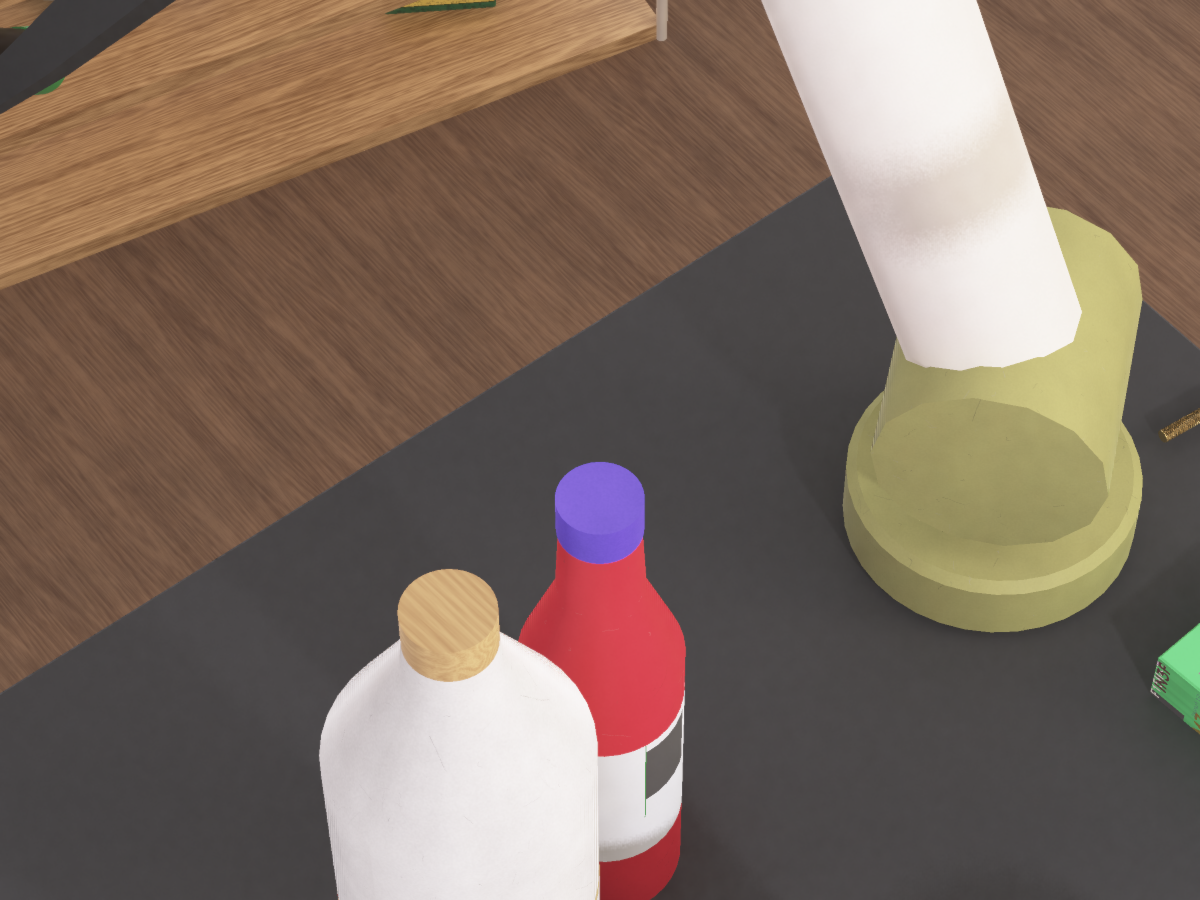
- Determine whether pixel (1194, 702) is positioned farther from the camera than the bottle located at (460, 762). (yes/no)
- yes
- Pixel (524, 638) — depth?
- roughly 119 centimetres
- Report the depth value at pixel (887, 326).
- roughly 146 centimetres
